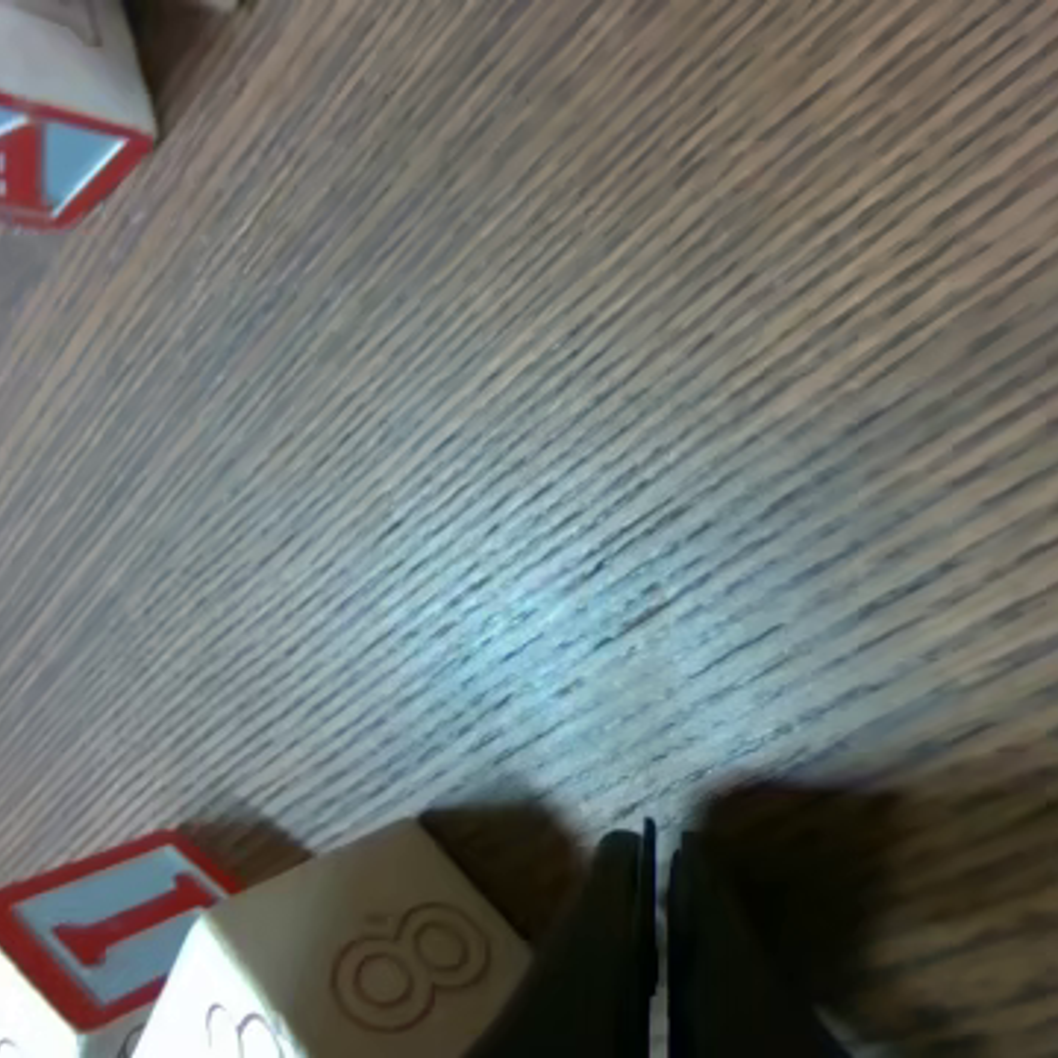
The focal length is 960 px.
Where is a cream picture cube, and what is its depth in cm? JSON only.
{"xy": [360, 959], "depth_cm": 9.7}
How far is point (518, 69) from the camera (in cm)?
10.3
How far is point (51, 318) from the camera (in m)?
0.156
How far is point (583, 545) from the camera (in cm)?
10.3
